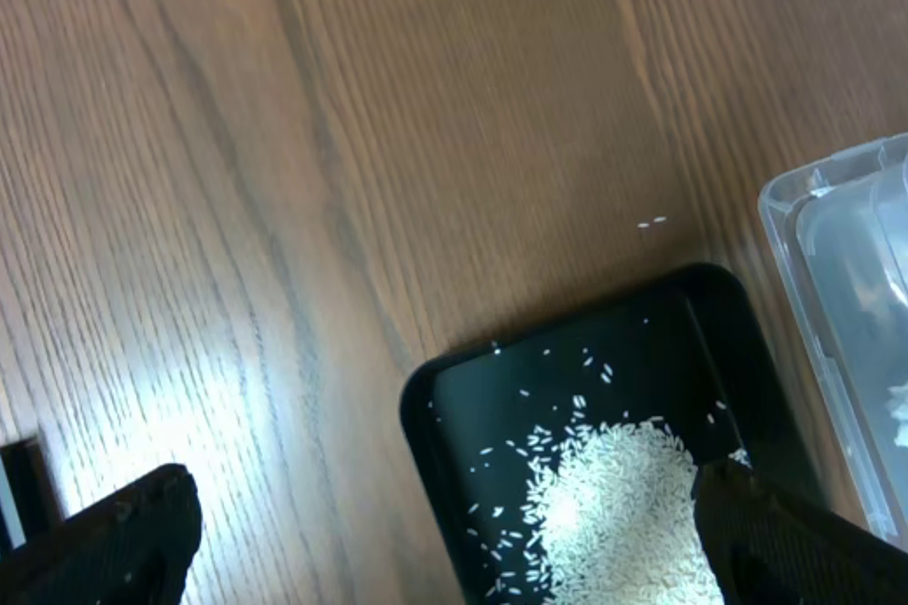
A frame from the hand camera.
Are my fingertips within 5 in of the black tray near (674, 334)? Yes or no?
No
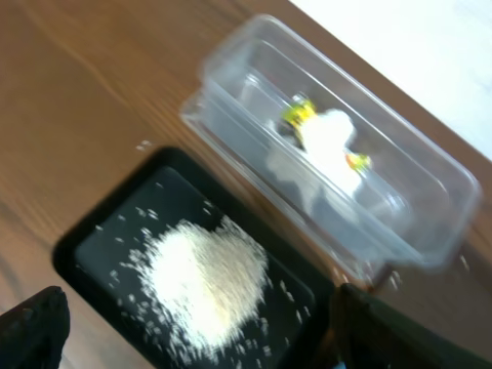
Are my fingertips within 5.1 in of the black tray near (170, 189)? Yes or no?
No
